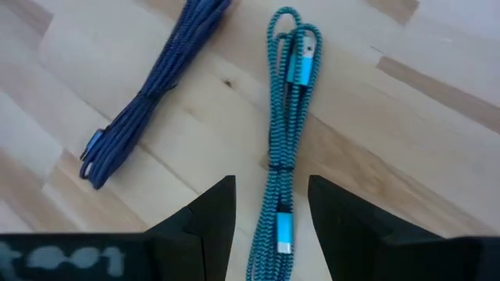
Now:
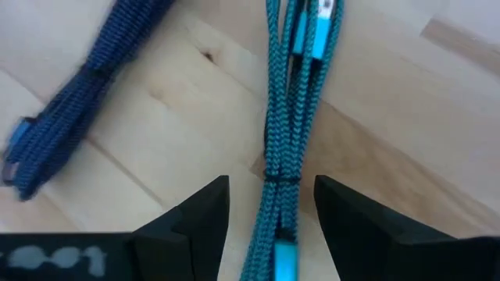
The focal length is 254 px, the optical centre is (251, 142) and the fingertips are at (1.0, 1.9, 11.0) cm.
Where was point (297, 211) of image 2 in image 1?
[292, 191]
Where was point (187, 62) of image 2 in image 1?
[212, 88]
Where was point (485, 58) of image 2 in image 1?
[420, 83]
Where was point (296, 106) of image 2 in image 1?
[289, 118]
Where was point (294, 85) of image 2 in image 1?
[288, 103]
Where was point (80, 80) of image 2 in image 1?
[137, 102]
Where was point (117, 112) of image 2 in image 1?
[161, 124]
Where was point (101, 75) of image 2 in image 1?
[151, 98]
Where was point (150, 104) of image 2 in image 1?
[186, 119]
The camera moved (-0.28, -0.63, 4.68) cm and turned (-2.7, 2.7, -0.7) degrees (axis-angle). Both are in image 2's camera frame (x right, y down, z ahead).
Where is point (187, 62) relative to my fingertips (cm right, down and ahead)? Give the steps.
In image 1: (212, 88)
Lens distortion: small
With the camera's turn undone = (212, 88) rotated by (2.7, -2.7, 0.7) degrees = (200, 74)
Shift in x = 200 - 187 = 13 px
Pixels from centre = 200 - 251 = -51 px
Depth = (focal length * move right - pixels from centre * move ahead) / shift = (254 * (-0.28) - (-51) * 4.68) / 13 = (-71.12 - (-238.68)) / 13 = 167.56 / 13 = 12.9 cm
Right of the camera = (x - centre x) * depth / focal length = (187 - 251) * 12.9 / 254 = -3.3 cm
Down from the camera = (y - centre y) * depth / focal length = (62 - 142) * 12.9 / 254 = -4.1 cm
From the fingertips = (right, down, depth) - fingertips = (-3.3, -4.1, 12.9) - (1.0, 1.9, 11.0) = (-4.3, -6.0, 1.9) cm
Would the fingertips close on that exact spot? no
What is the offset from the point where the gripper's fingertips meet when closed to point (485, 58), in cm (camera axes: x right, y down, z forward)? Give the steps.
In image 1: (420, 83)
Lens distortion: small
With the camera's turn undone = (420, 83) rotated by (2.7, -2.7, 0.7) degrees = (406, 74)
Shift in x = 406 - 485 = -79 px
Pixels from centre = 406 - 251 = 155 px
Depth = (focal length * move right - pixels from centre * move ahead) / shift = (254 * (-0.28) - 155 * 4.68) / (-79) = (-71.12 - 725.4) / (-79) = -796.52 / (-79) = 10.1 cm
Right of the camera = (x - centre x) * depth / focal length = (485 - 251) * 10.1 / 254 = 9.3 cm
Down from the camera = (y - centre y) * depth / focal length = (58 - 142) * 10.1 / 254 = -3.3 cm
From the fingertips = (right, down, depth) - fingertips = (9.3, -3.3, 10.1) - (1.0, 1.9, 11.0) = (8.3, -5.2, -0.9) cm
Would the fingertips close on that exact spot? no
